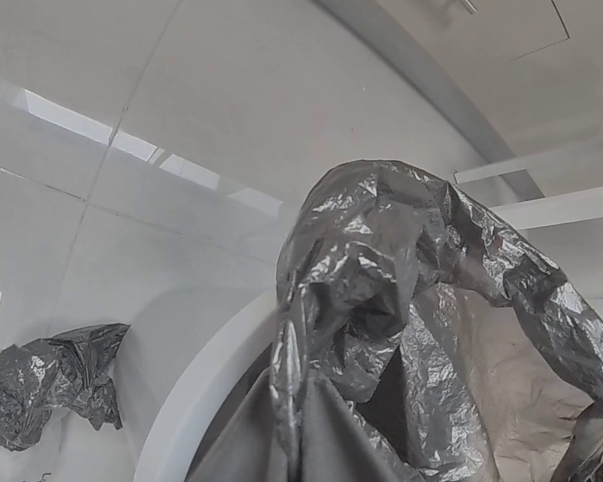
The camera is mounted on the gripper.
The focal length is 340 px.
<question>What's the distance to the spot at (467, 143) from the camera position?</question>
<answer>810 mm</answer>
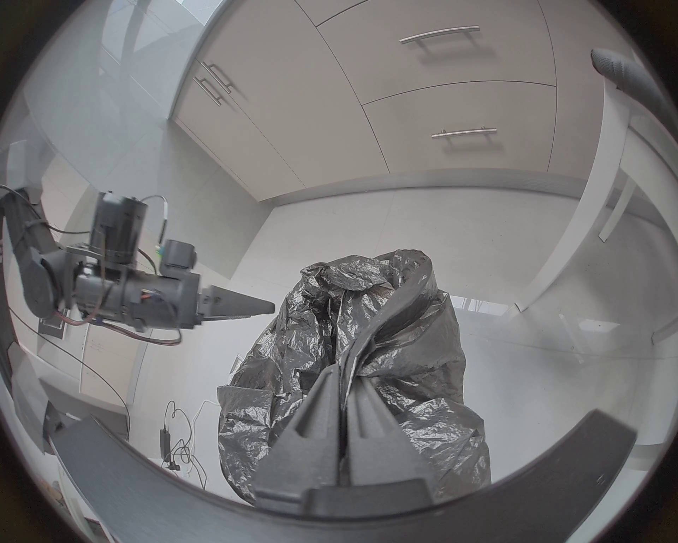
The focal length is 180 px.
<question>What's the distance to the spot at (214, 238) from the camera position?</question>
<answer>802 mm</answer>
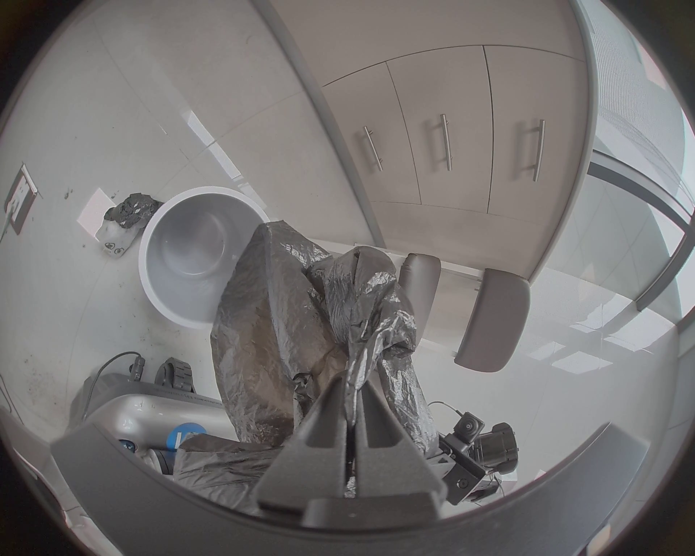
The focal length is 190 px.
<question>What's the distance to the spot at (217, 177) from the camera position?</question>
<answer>393 mm</answer>
